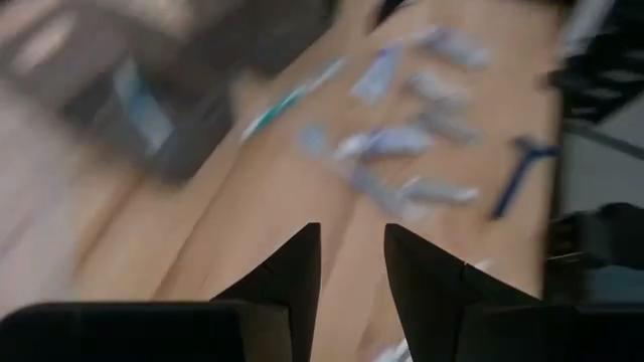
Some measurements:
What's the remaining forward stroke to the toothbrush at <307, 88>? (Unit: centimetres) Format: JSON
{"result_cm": 32.6}
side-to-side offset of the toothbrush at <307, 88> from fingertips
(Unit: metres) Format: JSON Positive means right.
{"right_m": -0.033}
